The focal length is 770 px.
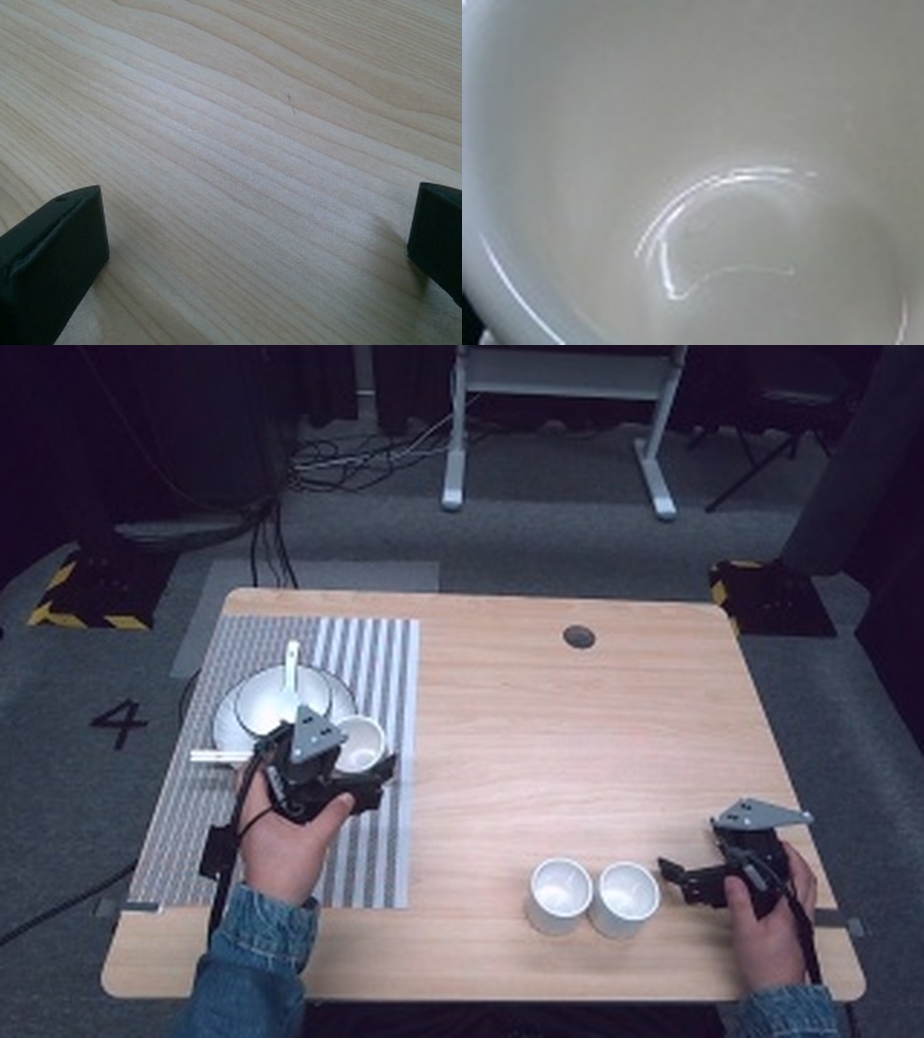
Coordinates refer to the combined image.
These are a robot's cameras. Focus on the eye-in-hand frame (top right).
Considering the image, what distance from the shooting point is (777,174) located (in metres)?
0.126

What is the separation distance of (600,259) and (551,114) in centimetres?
2.6

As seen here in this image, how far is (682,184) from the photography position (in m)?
0.124

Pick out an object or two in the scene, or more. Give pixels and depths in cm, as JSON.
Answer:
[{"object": "cup", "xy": [813, 170], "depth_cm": 12.5}]

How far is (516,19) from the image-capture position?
0.086 meters

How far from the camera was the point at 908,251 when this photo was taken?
0.114 metres

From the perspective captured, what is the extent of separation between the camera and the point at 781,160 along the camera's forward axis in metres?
0.125

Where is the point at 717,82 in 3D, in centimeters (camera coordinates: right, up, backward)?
(0.4, 1.4, -11.4)

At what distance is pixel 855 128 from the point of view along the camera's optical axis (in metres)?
0.117

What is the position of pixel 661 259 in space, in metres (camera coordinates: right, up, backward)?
(-0.005, -0.013, -0.122)

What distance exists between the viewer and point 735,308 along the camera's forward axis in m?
0.116

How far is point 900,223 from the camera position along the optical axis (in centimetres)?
11.6

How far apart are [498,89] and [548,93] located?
10mm

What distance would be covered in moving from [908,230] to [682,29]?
0.045 meters
